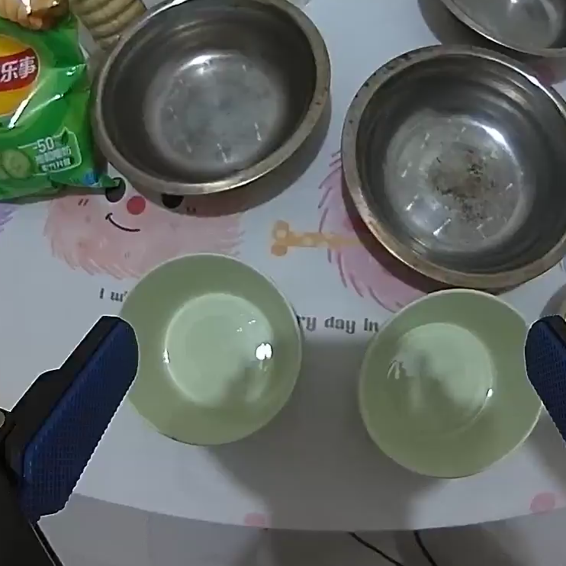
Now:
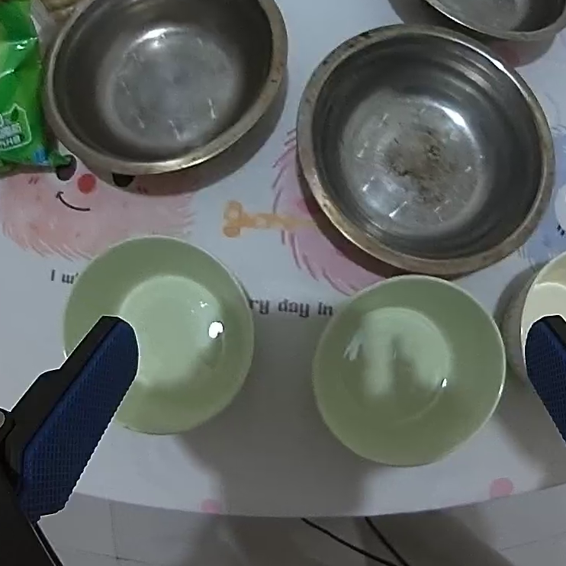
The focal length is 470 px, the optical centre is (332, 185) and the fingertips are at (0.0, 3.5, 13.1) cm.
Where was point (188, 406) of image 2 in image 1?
[235, 420]
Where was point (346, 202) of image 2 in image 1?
[391, 221]
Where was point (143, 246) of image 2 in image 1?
[190, 264]
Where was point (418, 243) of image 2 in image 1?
[462, 259]
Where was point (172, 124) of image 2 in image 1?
[219, 147]
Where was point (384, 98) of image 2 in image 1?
[426, 118]
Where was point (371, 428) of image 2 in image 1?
[418, 442]
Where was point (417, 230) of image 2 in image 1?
[461, 247]
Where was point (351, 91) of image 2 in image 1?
[393, 112]
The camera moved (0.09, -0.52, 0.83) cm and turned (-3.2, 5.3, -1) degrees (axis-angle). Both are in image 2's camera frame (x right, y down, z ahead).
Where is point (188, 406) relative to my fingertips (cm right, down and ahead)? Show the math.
In image 1: (235, 420)
Lens distortion: significant, but it mostly cancels in the depth
Without the rotation = (235, 420) rotated by (3.2, -5.3, 1) degrees = (188, 391)
Shift in y = 391 − 406 = -15 px
Pixels from centre = 391 − 185 = 206 px
Depth = (focal length × move down − pixels from centre × move ahead) ÷ shift = (470 × (-0.52) − 206 × 0.83) ÷ (-15) = (-244.4 − 170.98) ÷ (-15) = -415.38 ÷ (-15) = 27.7 cm
Right of the camera ≈ -9.5 cm
Down from the camera ≈ 14.6 cm
Offset = (right, down, depth) − fingertips = (-9.5, 14.6, 27.7) − (0.0, 3.5, 13.1) = (-9.5, 11.1, 14.6) cm
Would the fingertips close on that exact spot? no
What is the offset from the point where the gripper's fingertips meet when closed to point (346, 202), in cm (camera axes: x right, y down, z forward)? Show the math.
In image 1: (391, 221)
Lens distortion: small
Without the rotation = (391, 221) rotated by (3.2, -5.3, 1) degrees = (347, 195)
Shift in y = 195 − 202 = -7 px, too small to triangulate
Depth by eye ≈ 32.7 cm
Right of the camera = (x − centre x) × depth ÷ focal length = (346 − 332) × 32.7 ÷ 470 = 1.0 cm
Down from the camera = (y − centre y) × depth ÷ focal length = (202 − 185) × 32.7 ÷ 470 = 1.2 cm
Offset = (right, down, depth) − fingertips = (1.0, 1.2, 32.7) − (0.0, 3.5, 13.1) = (1.0, -2.3, 19.6) cm
Would the fingertips close on that exact spot? no
